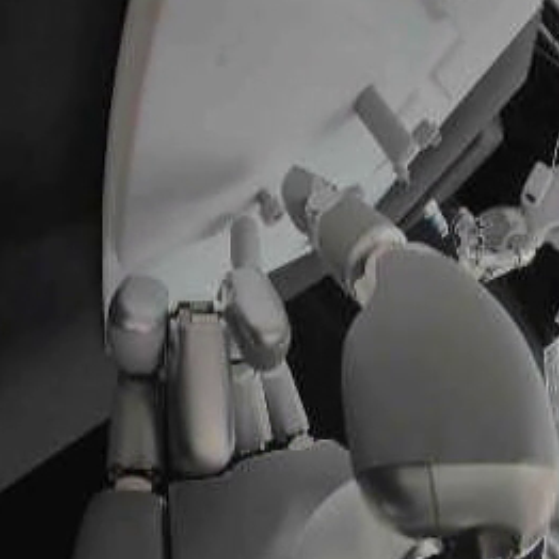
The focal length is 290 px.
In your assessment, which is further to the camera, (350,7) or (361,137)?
(361,137)

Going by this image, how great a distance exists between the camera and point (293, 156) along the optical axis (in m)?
0.16

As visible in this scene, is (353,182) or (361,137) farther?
(353,182)

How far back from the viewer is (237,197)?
15.2 cm

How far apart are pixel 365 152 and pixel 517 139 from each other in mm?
3356

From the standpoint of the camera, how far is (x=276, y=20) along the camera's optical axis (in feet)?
0.27

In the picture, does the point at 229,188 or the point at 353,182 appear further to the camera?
the point at 353,182

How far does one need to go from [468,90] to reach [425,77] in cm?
16.5

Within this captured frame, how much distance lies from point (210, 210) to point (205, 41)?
0.08 m

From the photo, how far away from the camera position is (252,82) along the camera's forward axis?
0.319ft

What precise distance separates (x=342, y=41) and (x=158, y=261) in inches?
4.85

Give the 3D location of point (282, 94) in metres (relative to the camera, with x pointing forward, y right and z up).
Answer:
(0.114, 0.000, 0.063)

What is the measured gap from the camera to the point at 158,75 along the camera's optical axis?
70 millimetres

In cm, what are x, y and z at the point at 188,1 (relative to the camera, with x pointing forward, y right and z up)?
(5.8, -2.5, 5.6)

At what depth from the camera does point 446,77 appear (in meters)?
0.21

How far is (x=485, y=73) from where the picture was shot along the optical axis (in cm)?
26.5

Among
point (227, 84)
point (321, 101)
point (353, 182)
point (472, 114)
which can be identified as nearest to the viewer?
point (227, 84)

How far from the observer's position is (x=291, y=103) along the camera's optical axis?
0.12 m

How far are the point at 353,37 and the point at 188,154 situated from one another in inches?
3.35

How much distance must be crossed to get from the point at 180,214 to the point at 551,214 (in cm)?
48.0

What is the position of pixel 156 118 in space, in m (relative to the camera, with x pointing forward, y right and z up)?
(0.080, -0.039, 0.040)

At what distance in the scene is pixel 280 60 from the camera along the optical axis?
0.321 ft

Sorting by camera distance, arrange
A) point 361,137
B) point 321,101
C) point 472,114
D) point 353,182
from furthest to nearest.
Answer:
point 472,114
point 353,182
point 361,137
point 321,101
